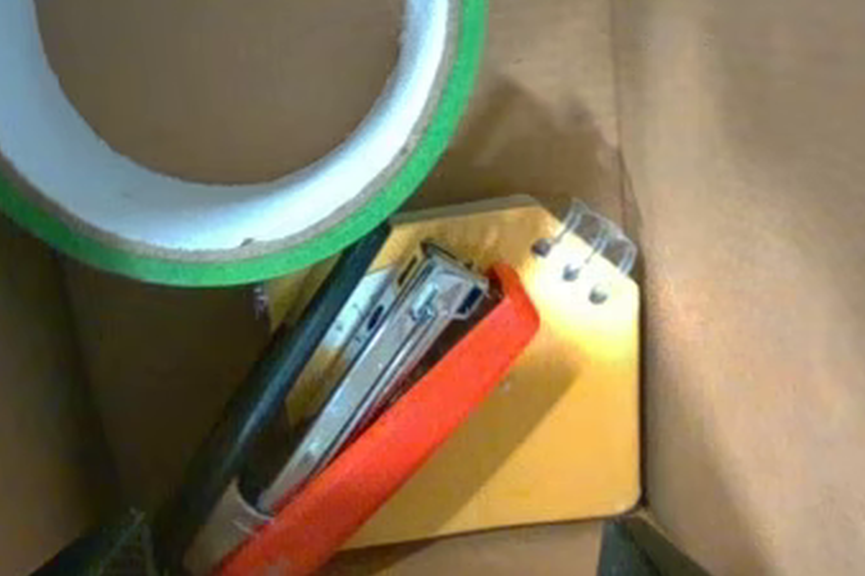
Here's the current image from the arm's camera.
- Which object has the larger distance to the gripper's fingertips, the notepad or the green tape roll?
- the notepad
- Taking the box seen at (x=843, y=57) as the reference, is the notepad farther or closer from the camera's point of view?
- farther
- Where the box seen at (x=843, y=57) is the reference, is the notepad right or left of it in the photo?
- left
